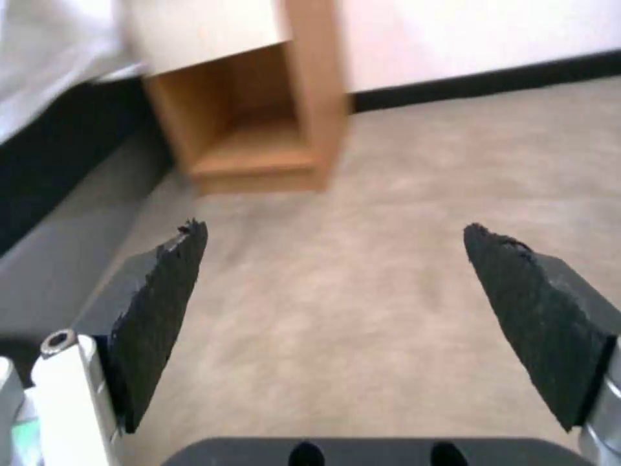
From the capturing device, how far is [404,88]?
91.1 cm

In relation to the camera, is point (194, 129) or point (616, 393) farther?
point (194, 129)

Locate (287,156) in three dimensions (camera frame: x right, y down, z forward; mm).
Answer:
(-59, -146, 788)

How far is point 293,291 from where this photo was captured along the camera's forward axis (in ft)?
1.977

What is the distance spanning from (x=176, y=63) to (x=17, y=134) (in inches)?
12.32

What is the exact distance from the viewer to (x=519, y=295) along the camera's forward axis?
0.091m

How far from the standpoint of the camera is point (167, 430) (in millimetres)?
489

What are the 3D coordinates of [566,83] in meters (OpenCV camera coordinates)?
(0.650, -0.287, 0.788)

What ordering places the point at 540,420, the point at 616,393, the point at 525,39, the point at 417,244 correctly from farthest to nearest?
the point at 525,39
the point at 417,244
the point at 540,420
the point at 616,393

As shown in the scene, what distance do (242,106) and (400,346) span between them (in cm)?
82.1

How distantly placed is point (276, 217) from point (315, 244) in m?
0.141

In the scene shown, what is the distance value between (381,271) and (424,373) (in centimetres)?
16.8

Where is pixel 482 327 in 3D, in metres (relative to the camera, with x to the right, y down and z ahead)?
(0.256, 0.104, 0.466)

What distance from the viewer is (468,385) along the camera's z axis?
1.380ft

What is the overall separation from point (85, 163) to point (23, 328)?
0.923 ft

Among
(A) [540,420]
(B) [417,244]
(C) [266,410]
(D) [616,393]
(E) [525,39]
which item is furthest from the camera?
(E) [525,39]

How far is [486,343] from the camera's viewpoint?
450 millimetres

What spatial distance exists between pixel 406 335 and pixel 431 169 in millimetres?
357

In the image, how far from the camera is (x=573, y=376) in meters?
0.075

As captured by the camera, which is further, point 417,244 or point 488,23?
point 488,23

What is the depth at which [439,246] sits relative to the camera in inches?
22.83

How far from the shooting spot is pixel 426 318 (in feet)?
1.637

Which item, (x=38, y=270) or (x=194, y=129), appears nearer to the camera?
(x=38, y=270)
